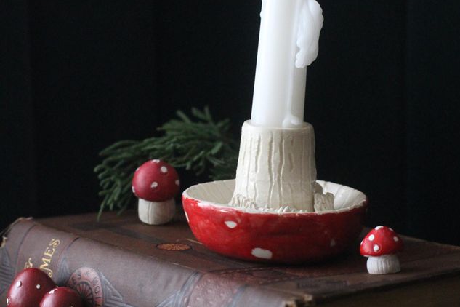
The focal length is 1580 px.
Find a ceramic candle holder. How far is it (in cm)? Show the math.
Pixel: (273, 225)
Opposite edges: (187, 219), (360, 230)
Size in the image = sqrt((360 - 187)**2 + (230 - 219)**2) = 173 px
Physical size ~ 7.1 cm
Distance = focal length * physical size / size in the image = 1580 * 7.1 / 173 = 64.8 cm
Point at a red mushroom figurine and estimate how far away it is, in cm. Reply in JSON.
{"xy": [29, 304], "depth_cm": 65.7}
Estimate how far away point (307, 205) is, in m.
0.655
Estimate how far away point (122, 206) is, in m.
0.744
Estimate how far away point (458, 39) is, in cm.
73.4
